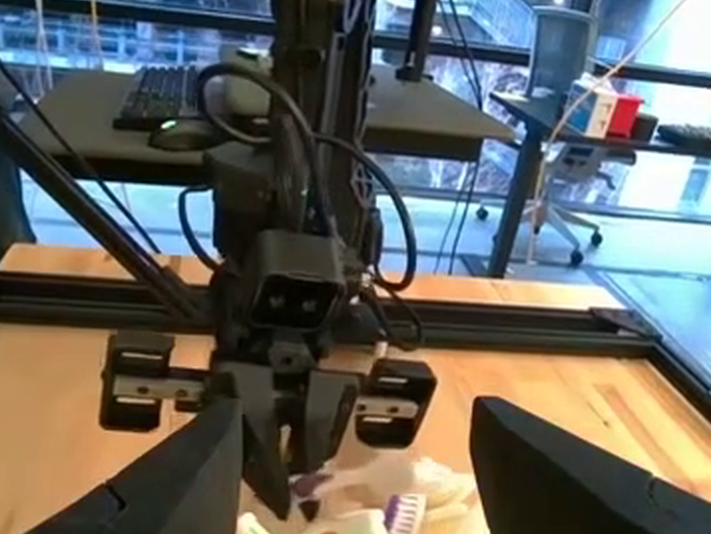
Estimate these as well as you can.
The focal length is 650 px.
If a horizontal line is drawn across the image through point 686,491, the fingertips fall above it.
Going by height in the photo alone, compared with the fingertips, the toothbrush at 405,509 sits lower.
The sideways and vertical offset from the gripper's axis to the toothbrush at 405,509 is 2.8 cm to the right and 10.6 cm down.
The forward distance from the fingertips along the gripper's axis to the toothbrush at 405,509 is 11.4 cm.
